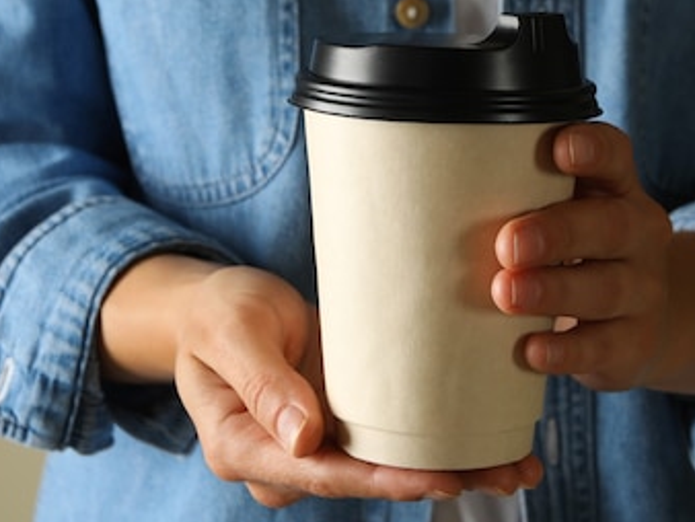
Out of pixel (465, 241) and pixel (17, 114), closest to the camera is pixel (465, 241).
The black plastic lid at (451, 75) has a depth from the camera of 26.3 inches.
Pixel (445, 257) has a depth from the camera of 27.6 inches.
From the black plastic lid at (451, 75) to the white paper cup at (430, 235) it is 2.1 inches.
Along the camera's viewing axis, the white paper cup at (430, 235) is 27.4 inches out.
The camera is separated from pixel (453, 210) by 27.2 inches.
